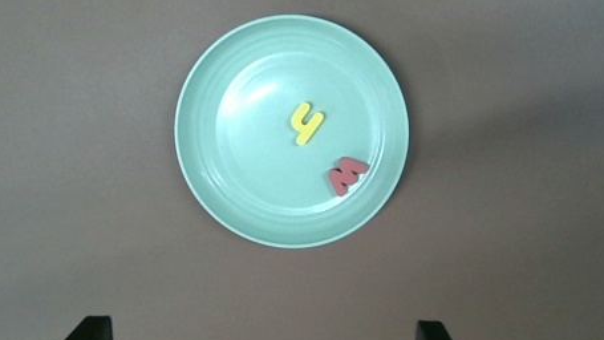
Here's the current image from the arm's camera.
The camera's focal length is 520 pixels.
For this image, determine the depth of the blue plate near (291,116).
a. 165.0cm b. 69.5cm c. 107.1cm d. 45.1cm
d

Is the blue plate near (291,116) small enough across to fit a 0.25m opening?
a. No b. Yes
b

